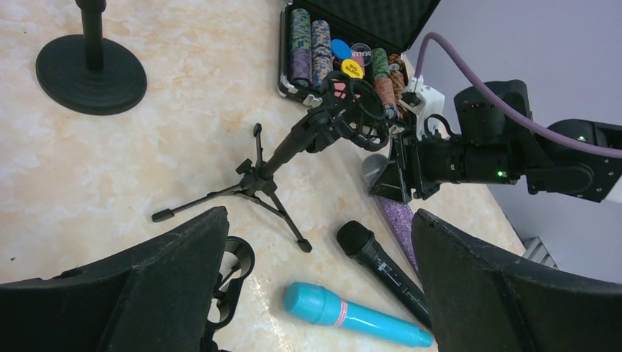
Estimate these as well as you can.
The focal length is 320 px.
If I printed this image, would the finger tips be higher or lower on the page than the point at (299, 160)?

In the image, the finger tips appear lower than the point at (299, 160).

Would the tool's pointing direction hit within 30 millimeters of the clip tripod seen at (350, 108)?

no

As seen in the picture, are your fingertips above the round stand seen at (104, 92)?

No.

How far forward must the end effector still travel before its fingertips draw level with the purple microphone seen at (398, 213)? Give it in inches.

Around 8.1 inches forward.

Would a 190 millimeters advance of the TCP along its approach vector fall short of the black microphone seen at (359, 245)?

no

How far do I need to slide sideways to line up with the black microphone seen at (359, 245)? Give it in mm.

Roughly 59 millimeters right.

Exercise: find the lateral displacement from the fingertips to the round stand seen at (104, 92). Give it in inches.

Something like 9.8 inches left.

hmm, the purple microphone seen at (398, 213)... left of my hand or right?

Right!

